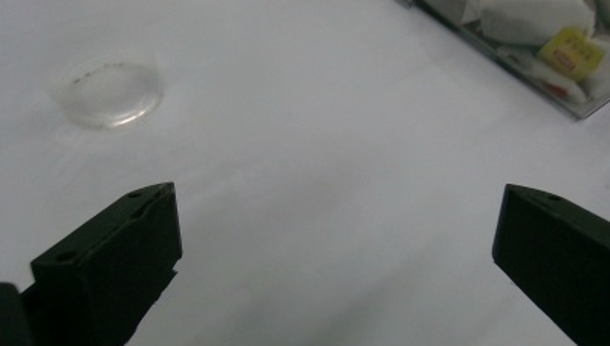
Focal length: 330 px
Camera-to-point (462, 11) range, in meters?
0.221 m
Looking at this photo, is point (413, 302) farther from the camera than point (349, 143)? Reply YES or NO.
NO
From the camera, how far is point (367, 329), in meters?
0.132 m
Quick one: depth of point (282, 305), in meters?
0.135 m
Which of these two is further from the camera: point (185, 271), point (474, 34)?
point (474, 34)
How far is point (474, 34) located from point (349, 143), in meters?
0.127 m
